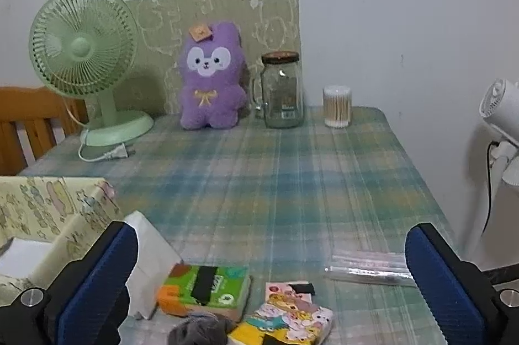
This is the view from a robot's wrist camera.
Which side of the green desk fan is the midpoint between the purple plush rabbit and the green desk fan, left or right?
1: right 2: left
1
After rotating the image 180 degrees, does the purple plush rabbit appear to the left of the green desk fan?
1: yes 2: no
1
